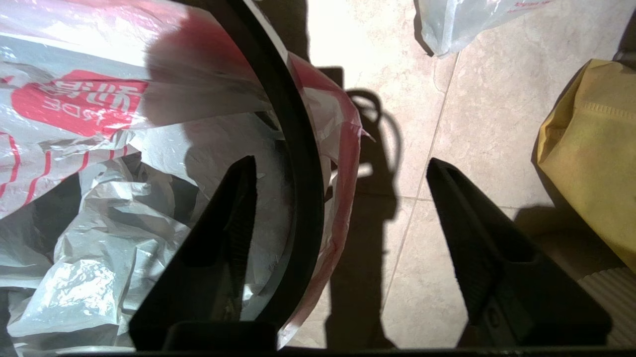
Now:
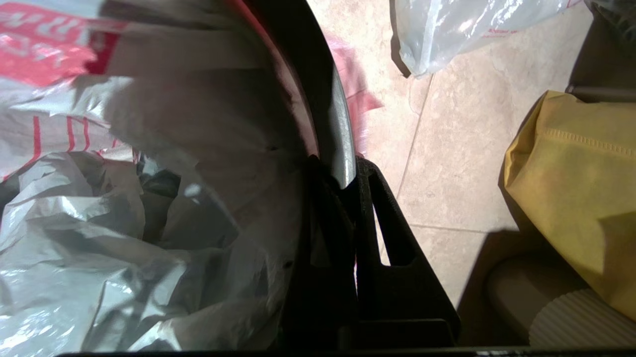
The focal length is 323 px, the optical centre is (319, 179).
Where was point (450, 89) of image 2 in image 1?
[478, 65]
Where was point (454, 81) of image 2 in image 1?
[483, 56]
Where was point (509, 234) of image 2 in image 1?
[543, 210]
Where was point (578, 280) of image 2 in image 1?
[614, 259]
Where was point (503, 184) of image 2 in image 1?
[536, 160]
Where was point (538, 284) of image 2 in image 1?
[570, 261]
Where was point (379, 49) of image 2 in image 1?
[402, 30]
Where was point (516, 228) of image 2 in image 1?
[550, 204]
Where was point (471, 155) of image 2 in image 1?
[501, 131]
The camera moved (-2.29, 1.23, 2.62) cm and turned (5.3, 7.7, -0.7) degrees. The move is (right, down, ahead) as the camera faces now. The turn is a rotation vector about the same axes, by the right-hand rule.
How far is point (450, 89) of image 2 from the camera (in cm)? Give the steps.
In image 1: (478, 65)
Lens distortion: small
Without the rotation = (478, 65) rotated by (-5.3, -7.7, 0.7) degrees = (425, 104)
Disparity in x = 425 - 450 = -25 px
Pixels from centre = 425 - 319 = 106 px
Depth = (focal length * move right - pixels from centre * move ahead) / disparity = (323 * (-2.29) - 106 * 2.62) / (-25) = (-739.67 - 277.72) / (-25) = -1017.39 / (-25) = 40.7 cm
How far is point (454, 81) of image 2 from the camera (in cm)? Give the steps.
In image 1: (483, 56)
Lens distortion: small
Without the rotation = (483, 56) rotated by (-5.3, -7.7, 0.7) degrees = (429, 96)
Disparity in x = 429 - 454 = -25 px
Pixels from centre = 429 - 319 = 110 px
Depth = (focal length * move right - pixels from centre * move ahead) / disparity = (323 * (-2.29) - 110 * 2.62) / (-25) = (-739.67 - 288.2) / (-25) = -1027.87 / (-25) = 41.1 cm
